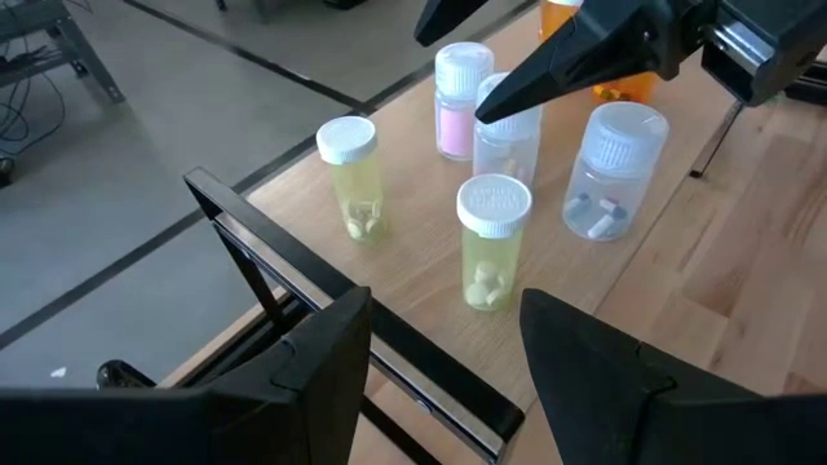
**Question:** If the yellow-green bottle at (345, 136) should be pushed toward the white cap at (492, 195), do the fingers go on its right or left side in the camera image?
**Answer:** left

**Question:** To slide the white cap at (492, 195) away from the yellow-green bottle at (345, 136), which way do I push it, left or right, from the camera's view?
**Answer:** right

